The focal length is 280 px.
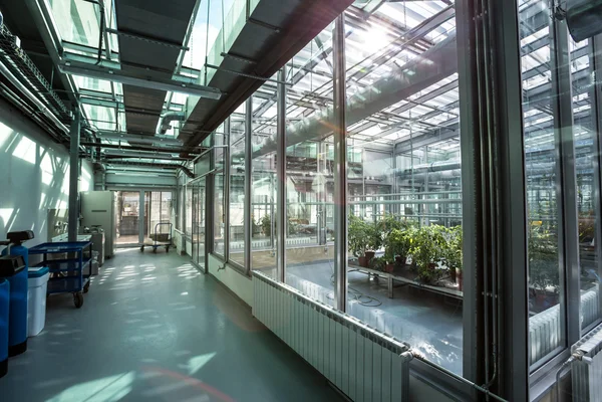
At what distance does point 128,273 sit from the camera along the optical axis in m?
5.83

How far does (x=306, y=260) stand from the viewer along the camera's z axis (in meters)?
2.85

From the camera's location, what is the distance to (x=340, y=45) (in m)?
2.18

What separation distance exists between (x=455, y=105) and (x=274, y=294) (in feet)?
7.29

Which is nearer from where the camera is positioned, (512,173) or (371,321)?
(512,173)

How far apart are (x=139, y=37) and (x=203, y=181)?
4.52m

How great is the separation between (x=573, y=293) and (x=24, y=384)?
387 cm

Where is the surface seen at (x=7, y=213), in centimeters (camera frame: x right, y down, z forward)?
(-372, 16, 350)

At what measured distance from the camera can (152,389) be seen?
2102 mm

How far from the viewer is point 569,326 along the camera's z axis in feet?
5.25

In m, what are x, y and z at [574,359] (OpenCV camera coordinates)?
(1.44, 0.83, 1.45)

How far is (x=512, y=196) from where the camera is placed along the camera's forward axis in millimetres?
1187

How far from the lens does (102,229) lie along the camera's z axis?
708 cm

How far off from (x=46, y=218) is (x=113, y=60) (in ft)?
11.0

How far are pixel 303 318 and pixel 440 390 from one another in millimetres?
1132

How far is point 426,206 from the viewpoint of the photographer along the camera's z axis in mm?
1912

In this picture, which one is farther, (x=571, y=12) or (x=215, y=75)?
(x=215, y=75)

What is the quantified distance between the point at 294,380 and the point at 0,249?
3.75 m

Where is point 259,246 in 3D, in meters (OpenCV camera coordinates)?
(-0.58, 0.63, 3.82)

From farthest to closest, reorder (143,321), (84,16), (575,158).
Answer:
(143,321), (84,16), (575,158)

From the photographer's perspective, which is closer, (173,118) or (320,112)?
(320,112)

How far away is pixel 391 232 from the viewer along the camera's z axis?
2537 millimetres

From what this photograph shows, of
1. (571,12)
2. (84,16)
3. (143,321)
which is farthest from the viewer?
(143,321)
